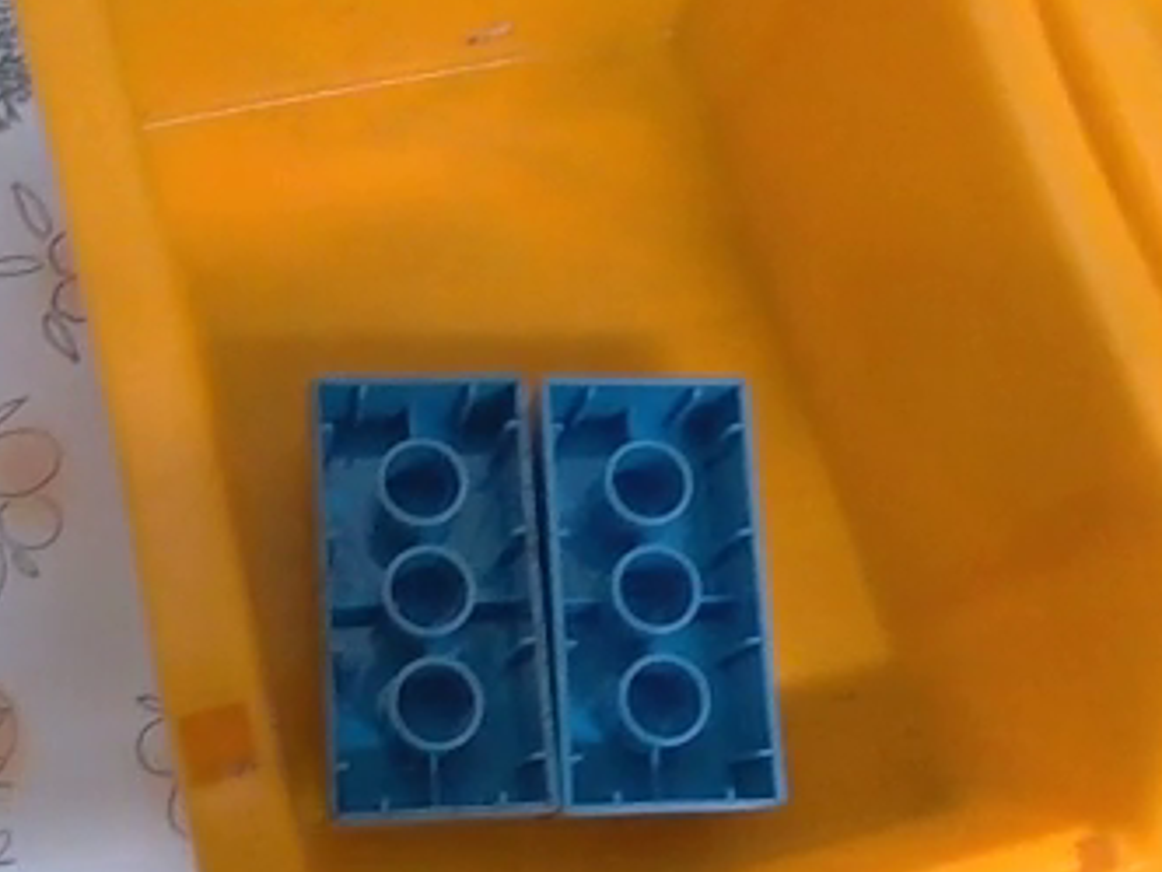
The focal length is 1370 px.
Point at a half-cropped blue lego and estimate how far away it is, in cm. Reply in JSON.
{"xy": [652, 474], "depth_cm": 20.3}
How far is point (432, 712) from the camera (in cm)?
18.9
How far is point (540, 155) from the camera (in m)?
0.24
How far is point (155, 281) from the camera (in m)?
0.14
